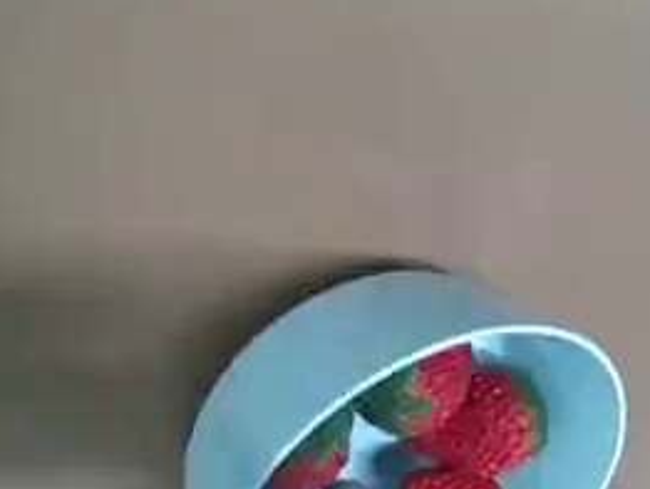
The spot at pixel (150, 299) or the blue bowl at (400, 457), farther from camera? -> The blue bowl at (400, 457) is the more distant one.
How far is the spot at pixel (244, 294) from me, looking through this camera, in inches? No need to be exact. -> The spot at pixel (244, 294) sits about 9 inches away.
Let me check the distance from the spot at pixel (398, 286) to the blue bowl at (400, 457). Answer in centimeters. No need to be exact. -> Around 6 centimeters, point to point.
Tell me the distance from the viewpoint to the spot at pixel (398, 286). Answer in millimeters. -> Approximately 227 millimeters.
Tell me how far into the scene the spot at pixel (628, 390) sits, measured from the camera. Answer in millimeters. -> Estimated at 330 millimeters.
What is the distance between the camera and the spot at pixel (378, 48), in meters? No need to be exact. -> Looks like 0.22 meters.
